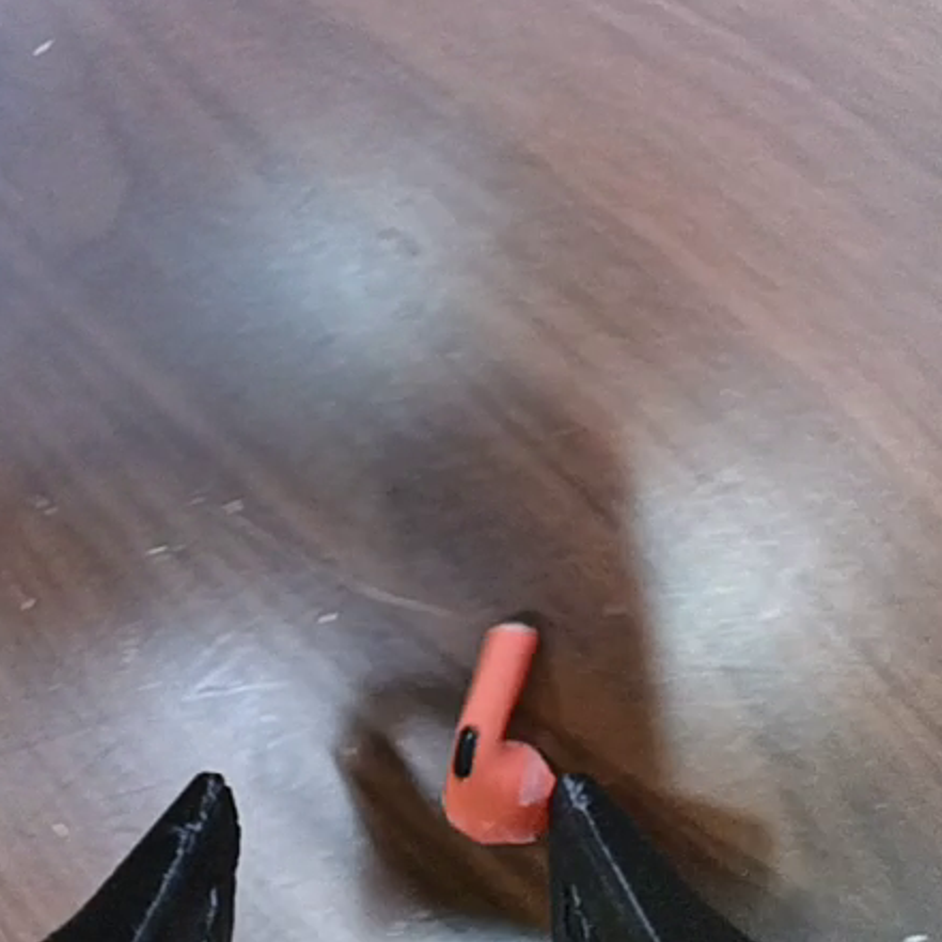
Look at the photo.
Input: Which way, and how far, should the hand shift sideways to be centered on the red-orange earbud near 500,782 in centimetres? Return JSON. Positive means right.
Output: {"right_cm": 1.6}
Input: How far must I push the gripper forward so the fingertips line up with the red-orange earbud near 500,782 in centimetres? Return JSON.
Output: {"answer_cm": 0.7}
